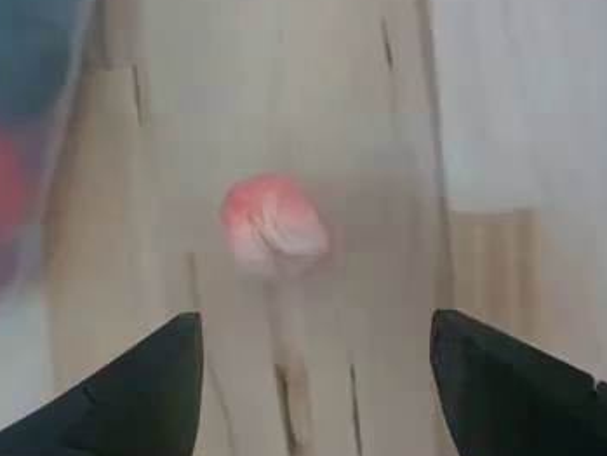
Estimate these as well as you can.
Q1. What is the depth value of point <96, 162>? Report lengths in millimetres. Reply in plain English.
A1. Approximately 183 mm.

Q2. What is the depth value of point <451, 115>? Report lengths in millimetres. Reply in plain English.
A2. Approximately 167 mm.

Q3. What is the depth value of point <44, 350>? Report lengths in millimetres. Reply in plain English.
A3. Approximately 186 mm.

